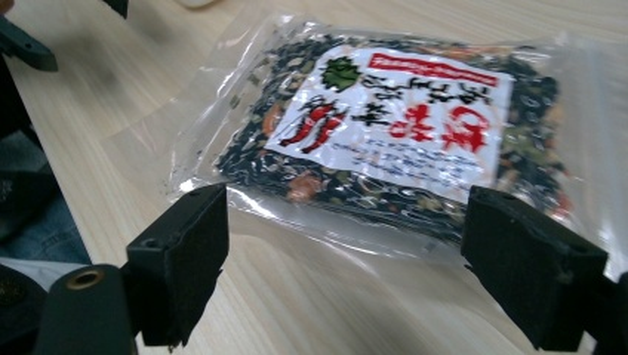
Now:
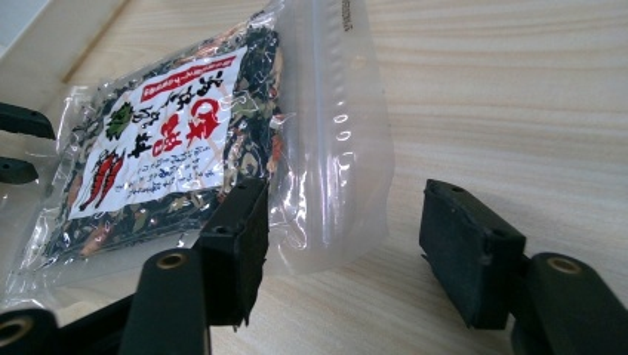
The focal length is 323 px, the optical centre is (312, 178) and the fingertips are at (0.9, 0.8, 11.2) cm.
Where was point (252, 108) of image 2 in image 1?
[527, 148]
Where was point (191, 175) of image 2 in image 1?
[449, 182]
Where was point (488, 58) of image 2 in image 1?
out of view
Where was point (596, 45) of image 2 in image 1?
out of view
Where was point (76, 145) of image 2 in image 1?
[266, 68]
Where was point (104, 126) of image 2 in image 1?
[315, 68]
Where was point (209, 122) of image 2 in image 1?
[475, 136]
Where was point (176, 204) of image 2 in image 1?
[424, 203]
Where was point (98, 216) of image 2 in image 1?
[308, 164]
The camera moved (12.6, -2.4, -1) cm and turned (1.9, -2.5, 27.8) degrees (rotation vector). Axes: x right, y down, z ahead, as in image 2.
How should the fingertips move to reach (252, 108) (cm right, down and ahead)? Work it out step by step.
In image 1: (527, 148)
Lens distortion: small
With the camera's turn undone = (527, 148) rotated by (-1.9, 2.5, -27.8) degrees = (508, 56)
Parallax in x = 508 - 252 = 256 px
Pixels from centre = 508 - 312 = 196 px
Depth = (focal length * move right - pixels from centre * move ahead) / parallax = (323 * 12.6 - 196 * (-1)) / 256 = (4069.8 - (-196)) / 256 = 4265.8 / 256 = 16.7 cm
Right of the camera = (x - centre x) * depth / focal length = (252 - 312) * 16.7 / 323 = -3.1 cm
Down from the camera = (y - centre y) * depth / focal length = (108 - 178) * 16.7 / 323 = -3.6 cm
From the fingertips = (right, down, depth) - fingertips = (-3.1, -3.6, 16.7) - (0.9, 0.8, 11.2) = (-4.0, -4.4, 5.5) cm
Is that point where the fingertips would close? no
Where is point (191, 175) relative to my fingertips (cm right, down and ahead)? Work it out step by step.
In image 1: (449, 182)
Lens distortion: small
With the camera's turn undone = (449, 182) rotated by (-1.9, 2.5, -27.8) degrees = (453, 124)
Parallax in x = 453 - 191 = 262 px
Pixels from centre = 453 - 312 = 141 px
Depth = (focal length * move right - pixels from centre * move ahead) / parallax = (323 * 12.6 - 141 * (-1)) / 262 = (4069.8 - (-141)) / 262 = 4210.8 / 262 = 16.1 cm
Right of the camera = (x - centre x) * depth / focal length = (191 - 312) * 16.1 / 323 = -6.0 cm
Down from the camera = (y - centre y) * depth / focal length = (175 - 178) * 16.1 / 323 = -0.1 cm
From the fingertips = (right, down, depth) - fingertips = (-6.0, -0.1, 16.1) - (0.9, 0.8, 11.2) = (-6.9, -0.9, 4.9) cm
Is that point where the fingertips would close? no
